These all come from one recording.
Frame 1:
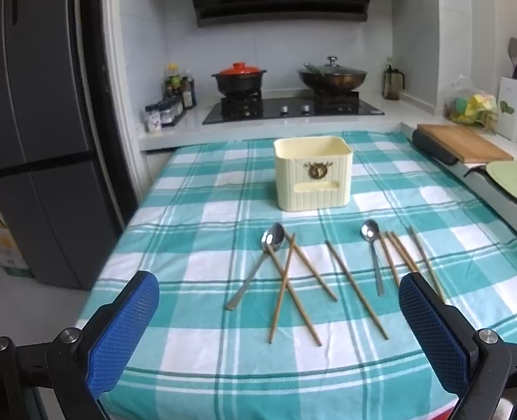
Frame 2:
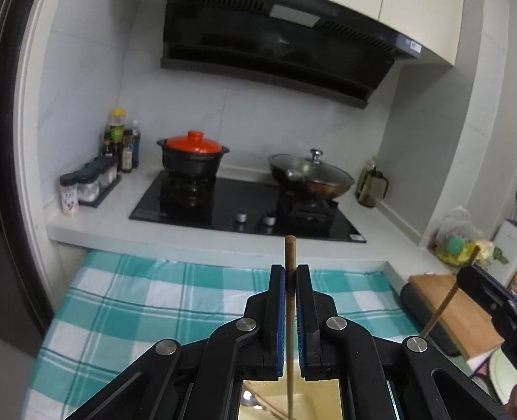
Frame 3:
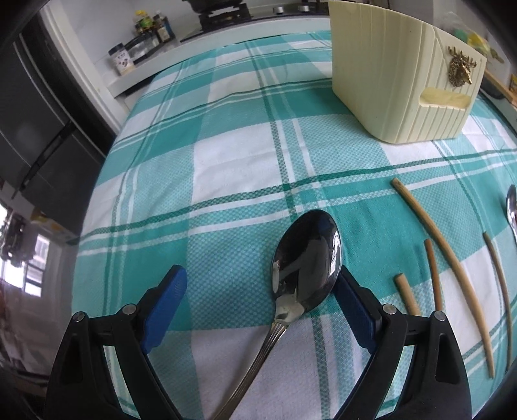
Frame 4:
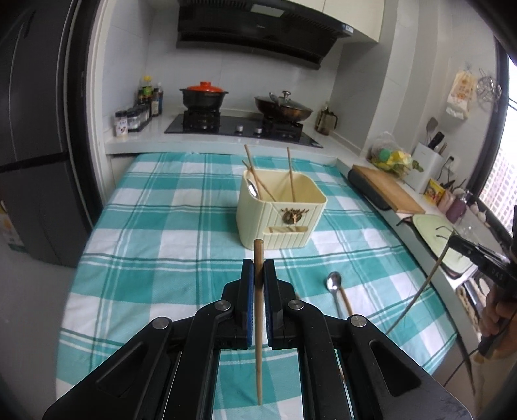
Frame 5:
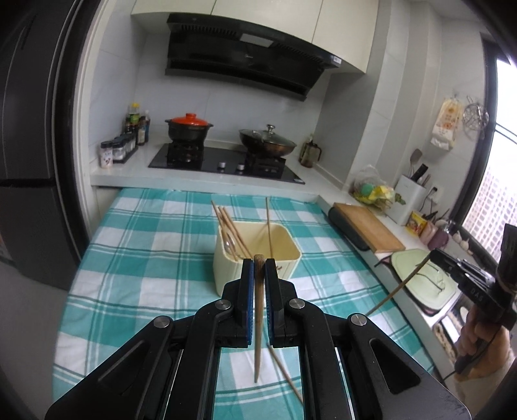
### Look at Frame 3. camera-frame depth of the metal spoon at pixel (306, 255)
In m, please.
about 0.098 meters

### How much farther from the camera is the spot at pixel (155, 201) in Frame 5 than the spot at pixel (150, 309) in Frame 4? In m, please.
0.377 meters

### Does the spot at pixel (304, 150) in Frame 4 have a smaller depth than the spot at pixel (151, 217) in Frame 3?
no

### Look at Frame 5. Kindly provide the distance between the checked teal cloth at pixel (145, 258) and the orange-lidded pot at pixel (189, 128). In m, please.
about 0.633 meters

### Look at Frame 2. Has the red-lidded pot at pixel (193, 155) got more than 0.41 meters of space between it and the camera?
yes

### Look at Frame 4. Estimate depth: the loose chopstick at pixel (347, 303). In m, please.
about 0.333 meters

